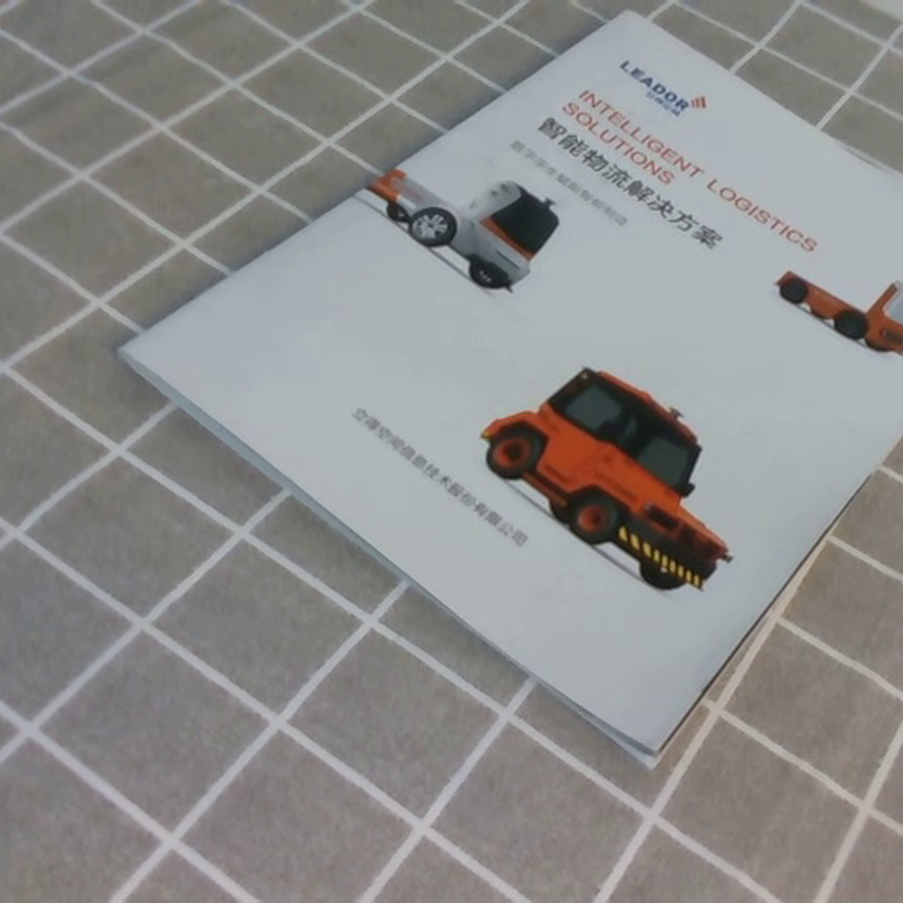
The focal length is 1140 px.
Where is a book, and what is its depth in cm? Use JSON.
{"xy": [597, 360], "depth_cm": 41.3}
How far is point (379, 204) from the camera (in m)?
0.437
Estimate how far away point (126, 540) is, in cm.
34.1
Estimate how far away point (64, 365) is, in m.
0.373
